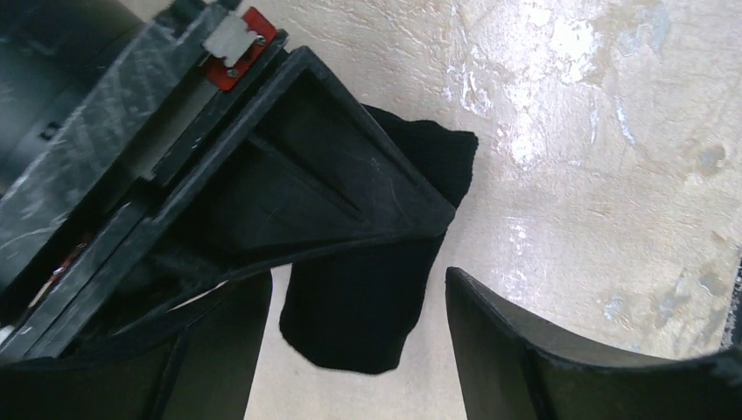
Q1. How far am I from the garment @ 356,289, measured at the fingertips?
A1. 0.9 centimeters

